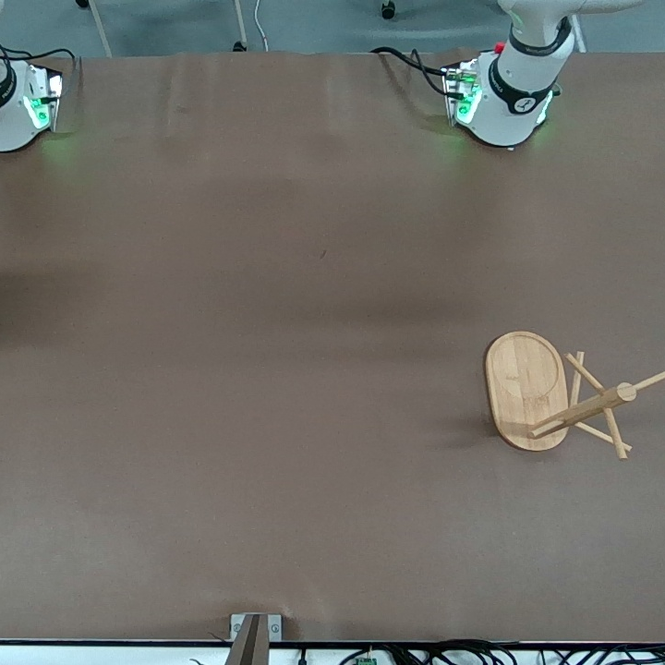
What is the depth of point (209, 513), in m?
1.030
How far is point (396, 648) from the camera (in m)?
0.950
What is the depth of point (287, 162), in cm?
126.2
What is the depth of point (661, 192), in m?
1.238
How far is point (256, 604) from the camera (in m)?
0.976
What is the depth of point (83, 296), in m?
1.182
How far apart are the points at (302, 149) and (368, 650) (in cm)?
95.4
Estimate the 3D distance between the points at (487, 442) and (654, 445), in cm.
28.9
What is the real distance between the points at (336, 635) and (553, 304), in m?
0.723
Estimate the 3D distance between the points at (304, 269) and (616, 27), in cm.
220.3
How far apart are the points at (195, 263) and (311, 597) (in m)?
0.642
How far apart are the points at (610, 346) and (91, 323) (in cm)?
97.7
